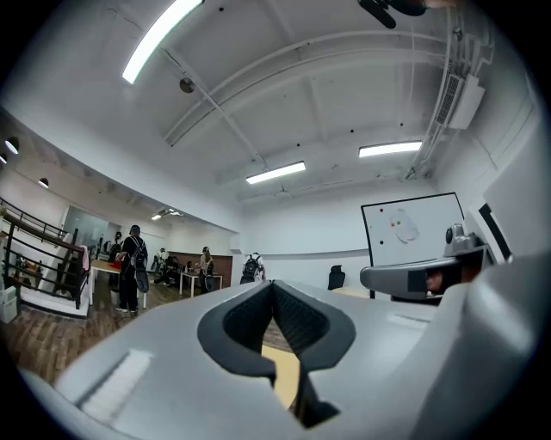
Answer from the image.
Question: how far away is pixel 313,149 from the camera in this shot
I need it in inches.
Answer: 102.4

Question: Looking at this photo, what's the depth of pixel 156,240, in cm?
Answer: 548.7

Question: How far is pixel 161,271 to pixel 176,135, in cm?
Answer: 683.2

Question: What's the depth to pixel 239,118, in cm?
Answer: 204.3

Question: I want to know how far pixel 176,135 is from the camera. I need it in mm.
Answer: 2132

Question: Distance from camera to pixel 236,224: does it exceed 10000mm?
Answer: no

